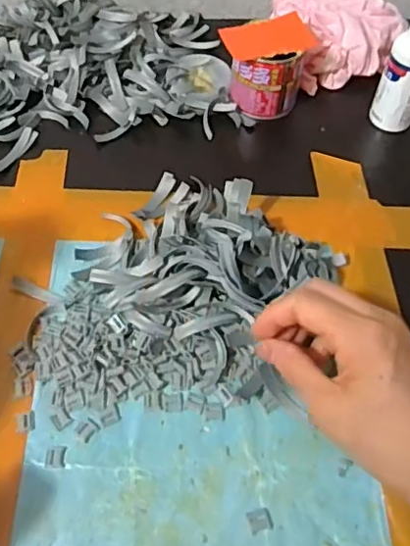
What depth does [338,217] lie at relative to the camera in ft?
1.634

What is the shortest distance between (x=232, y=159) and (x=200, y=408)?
0.860ft

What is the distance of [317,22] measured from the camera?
0.568 metres

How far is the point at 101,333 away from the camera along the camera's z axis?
42.1 cm

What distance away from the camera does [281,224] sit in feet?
1.616

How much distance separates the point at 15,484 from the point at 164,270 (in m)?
0.166

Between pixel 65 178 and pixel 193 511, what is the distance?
28.2 centimetres

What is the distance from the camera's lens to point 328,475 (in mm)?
393

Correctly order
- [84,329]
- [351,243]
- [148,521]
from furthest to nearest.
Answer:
[351,243] → [84,329] → [148,521]

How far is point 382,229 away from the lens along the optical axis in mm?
492

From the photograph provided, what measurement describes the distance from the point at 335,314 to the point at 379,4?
15.64 inches

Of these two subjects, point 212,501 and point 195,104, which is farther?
point 195,104

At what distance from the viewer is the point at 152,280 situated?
427 millimetres

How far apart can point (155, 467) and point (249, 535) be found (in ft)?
0.218

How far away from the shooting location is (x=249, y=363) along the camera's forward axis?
42.1 centimetres

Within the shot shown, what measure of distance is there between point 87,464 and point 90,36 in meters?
0.403

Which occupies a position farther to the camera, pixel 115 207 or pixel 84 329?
pixel 115 207

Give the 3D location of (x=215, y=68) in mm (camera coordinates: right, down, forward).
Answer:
(11, -210, 580)

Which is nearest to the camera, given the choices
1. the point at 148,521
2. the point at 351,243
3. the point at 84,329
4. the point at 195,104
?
the point at 148,521

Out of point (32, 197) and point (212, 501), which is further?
point (32, 197)

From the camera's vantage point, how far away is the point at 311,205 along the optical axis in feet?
1.660

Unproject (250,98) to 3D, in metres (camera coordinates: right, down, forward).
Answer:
(0.044, -0.167, 0.545)

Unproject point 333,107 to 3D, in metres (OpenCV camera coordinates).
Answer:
(0.130, -0.169, 0.589)
